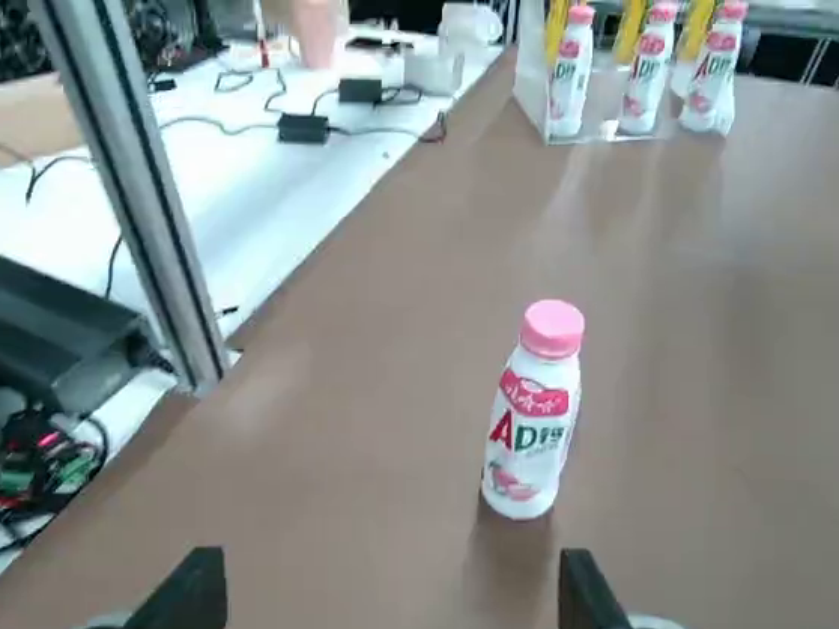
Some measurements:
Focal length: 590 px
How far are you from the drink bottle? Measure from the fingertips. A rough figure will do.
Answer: About 283 millimetres
